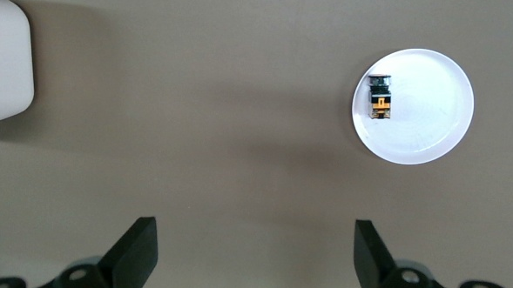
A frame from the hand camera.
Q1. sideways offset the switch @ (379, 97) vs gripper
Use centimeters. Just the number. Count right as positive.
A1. +16.1

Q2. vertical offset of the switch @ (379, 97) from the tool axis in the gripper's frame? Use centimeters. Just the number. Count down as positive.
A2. -3.3

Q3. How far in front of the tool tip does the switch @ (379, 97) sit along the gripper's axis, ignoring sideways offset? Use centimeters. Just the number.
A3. 34.6

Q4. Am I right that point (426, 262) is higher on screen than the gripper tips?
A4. no

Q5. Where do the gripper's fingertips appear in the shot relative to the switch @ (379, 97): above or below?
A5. below

